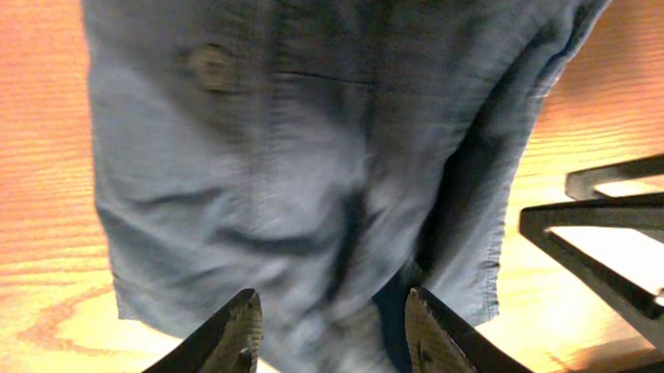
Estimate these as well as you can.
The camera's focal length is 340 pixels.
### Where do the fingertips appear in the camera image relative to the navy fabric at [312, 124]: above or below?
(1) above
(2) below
(2)

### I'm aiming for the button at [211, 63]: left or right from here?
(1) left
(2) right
(1)

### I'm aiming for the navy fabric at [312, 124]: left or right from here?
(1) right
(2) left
(2)

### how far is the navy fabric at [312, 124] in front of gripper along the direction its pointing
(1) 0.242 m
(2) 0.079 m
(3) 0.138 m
(3)

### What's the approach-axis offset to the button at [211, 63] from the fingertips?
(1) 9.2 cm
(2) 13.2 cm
(2)

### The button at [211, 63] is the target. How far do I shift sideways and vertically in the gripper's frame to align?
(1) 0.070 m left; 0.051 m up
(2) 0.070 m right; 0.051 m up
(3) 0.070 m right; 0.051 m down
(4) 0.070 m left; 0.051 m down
(1)

